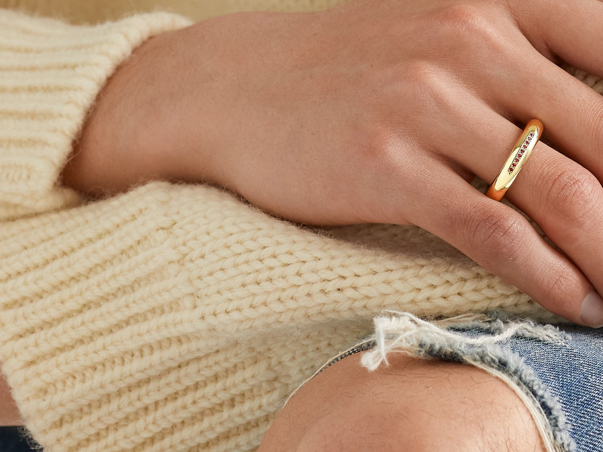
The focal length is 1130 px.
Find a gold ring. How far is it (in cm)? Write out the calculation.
Pixel: (516, 159)
Edge pixels: (493, 198), (538, 121)
Apparent size = √((538 - 493)² + (198 - 121)²) = 89 px
Actual size ≈ 2.2 cm
Distance from the camera = focal length · actual size / apparent size = 1130 · 2.2 / 89 = 27.9 cm
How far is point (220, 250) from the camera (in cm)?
29.4
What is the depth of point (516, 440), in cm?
23.6
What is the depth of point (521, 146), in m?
0.277
